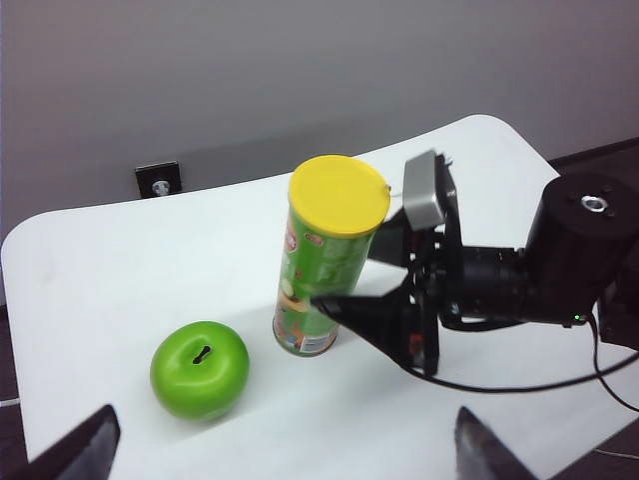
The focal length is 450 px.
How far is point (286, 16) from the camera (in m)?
0.826
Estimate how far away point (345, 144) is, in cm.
118.1
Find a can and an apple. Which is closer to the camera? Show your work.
Can: pixel (321, 250), depth ≈ 30.4 cm
Apple: pixel (200, 367), depth ≈ 36.7 cm
Depths: 30.4 < 36.7
Answer: can
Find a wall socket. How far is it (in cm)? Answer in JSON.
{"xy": [159, 180], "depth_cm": 100.3}
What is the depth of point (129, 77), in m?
0.792
